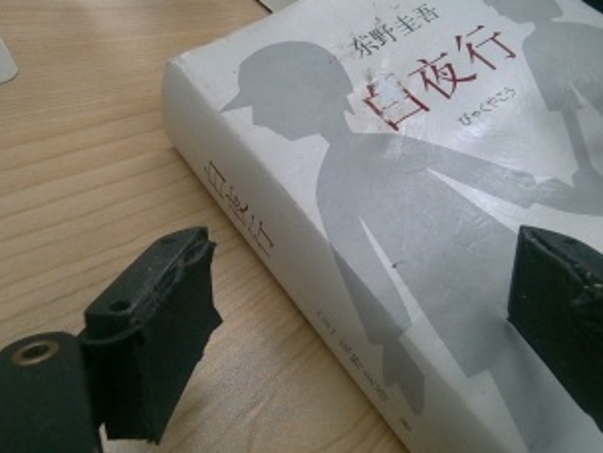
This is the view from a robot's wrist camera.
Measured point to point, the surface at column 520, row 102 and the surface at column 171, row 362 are 0.134 m apart.
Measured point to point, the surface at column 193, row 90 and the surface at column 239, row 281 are 0.064 m apart.
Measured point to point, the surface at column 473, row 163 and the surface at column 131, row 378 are 0.112 m apart.
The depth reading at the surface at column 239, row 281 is 0.145 m.
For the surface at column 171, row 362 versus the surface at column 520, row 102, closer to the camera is the surface at column 171, row 362.
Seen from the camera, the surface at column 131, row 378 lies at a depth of 0.066 m.
